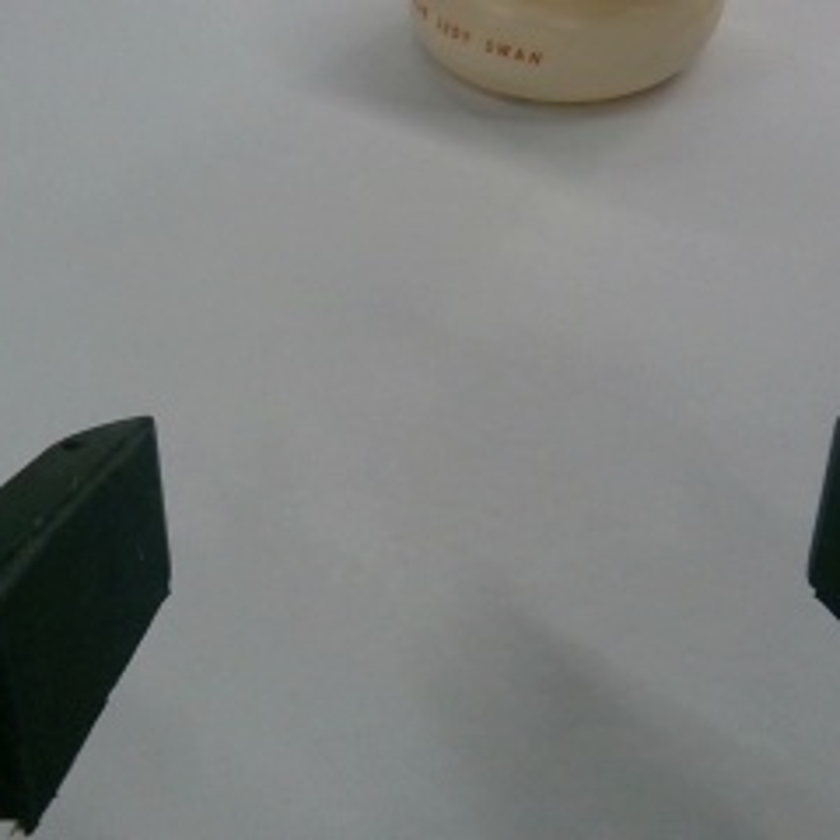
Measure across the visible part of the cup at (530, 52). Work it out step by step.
Physical size ≈ 8.4 cm
Opposite edges: (428, 52), (698, 52)
Size in the image = 698 - 428 = 270 px
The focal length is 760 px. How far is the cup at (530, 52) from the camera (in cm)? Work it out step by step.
Distance = focal length · physical size / size in the image = 760 · 8.4 / 270 = 23.6 cm
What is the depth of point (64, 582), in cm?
7.1
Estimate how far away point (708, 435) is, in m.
0.168
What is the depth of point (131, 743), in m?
0.135
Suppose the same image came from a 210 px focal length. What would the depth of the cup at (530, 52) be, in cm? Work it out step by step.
Distance = focal length · physical size / size in the image = 210 · 8.4 / 270 = 6.5 cm
